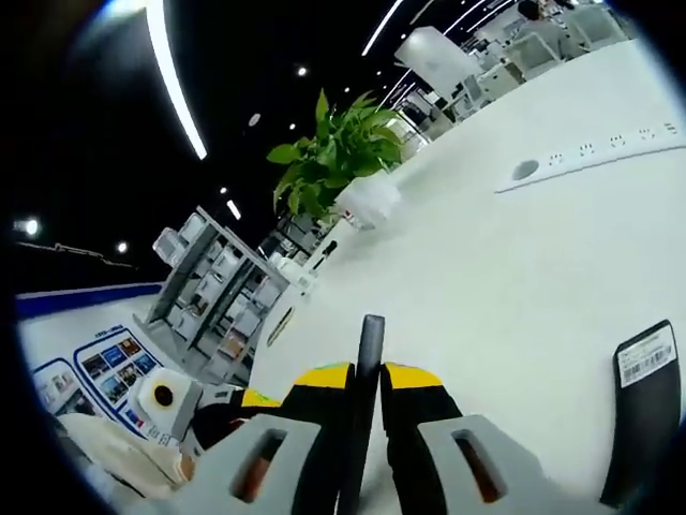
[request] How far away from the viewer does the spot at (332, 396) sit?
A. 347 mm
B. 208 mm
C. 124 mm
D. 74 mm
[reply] D.
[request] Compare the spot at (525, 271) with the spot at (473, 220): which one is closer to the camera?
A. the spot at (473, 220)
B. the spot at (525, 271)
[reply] B.
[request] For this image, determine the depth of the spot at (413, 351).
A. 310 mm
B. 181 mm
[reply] B.
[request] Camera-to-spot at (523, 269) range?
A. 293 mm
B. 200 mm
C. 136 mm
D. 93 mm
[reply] C.
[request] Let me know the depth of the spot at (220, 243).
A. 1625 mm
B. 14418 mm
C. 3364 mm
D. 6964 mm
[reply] C.
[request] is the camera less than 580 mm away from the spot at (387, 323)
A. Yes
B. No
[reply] A.
